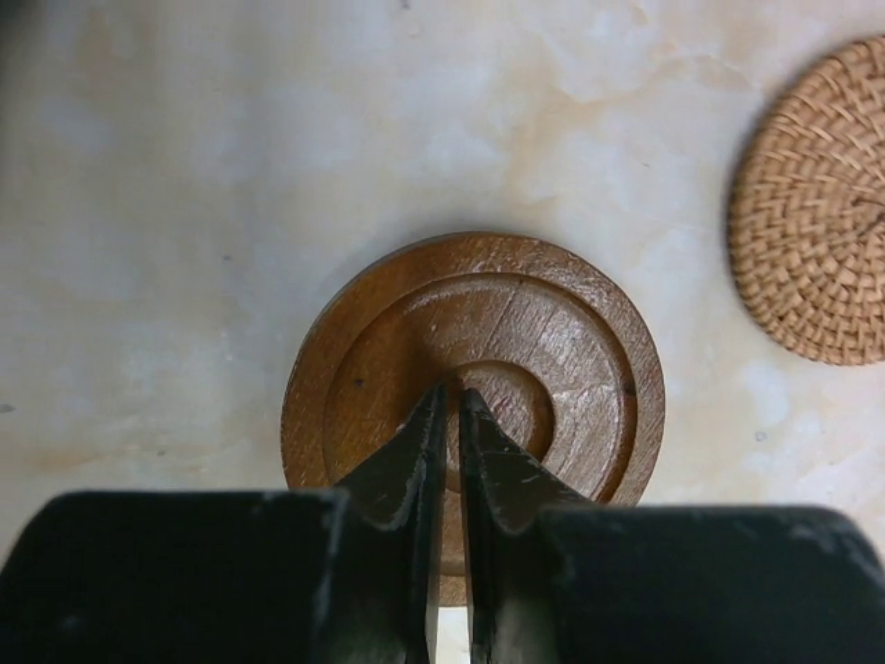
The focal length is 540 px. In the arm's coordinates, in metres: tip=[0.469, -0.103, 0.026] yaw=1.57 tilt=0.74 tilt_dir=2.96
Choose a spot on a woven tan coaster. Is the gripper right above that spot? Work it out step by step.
Woven tan coaster: pixel (816, 208)
Going straight down, the gripper lands at: (449, 395)
Gap right in the picture ≈ 0.111 m
Gap up in the picture ≈ 0.053 m
Picture right, in the arm's axes = (cos(yaw), sin(yaw)) = (cos(1.57), sin(1.57)) = (0.001, 1.000)
Picture up, in the arm's axes = (-sin(yaw), cos(yaw)) = (-1.000, 0.001)
Move = gap right · picture right + gap up · picture up = 0.111 · (0.001, 1.000) + 0.053 · (-1.000, 0.001) = (-0.053, 0.111) m
Goal = tip + move = (0.469, -0.103) + (-0.053, 0.111) = (0.416, 0.008) m
Distance to move = √((-0.053)² + 0.111²) = 0.123 m
Lined up (within 0.02 m)? 0.123 ≥ 0.02, so no
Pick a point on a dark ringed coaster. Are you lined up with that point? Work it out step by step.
Dark ringed coaster: pixel (553, 347)
Going straight down, the gripper lands at: (449, 395)
Gap right in the picture ≈ 0.028 m
Gap up in the picture ≈ 0.014 m
Picture right, in the arm's axes = (cos(yaw), sin(yaw)) = (cos(1.57), sin(1.57)) = (0.001, 1.000)
Picture up, in the arm's axes = (-sin(yaw), cos(yaw)) = (-1.000, 0.001)
Move = gap right · picture right + gap up · picture up = 0.028 · (0.001, 1.000) + 0.014 · (-1.000, 0.001) = (-0.014, 0.028) m
Goal = tip + move = (0.469, -0.103) + (-0.014, 0.028) = (0.455, -0.075) m
Distance to move = √((-0.014)² + 0.028²) = 0.031 m
Lined up (within 0.02 m)? 0.031 ≥ 0.02, so no
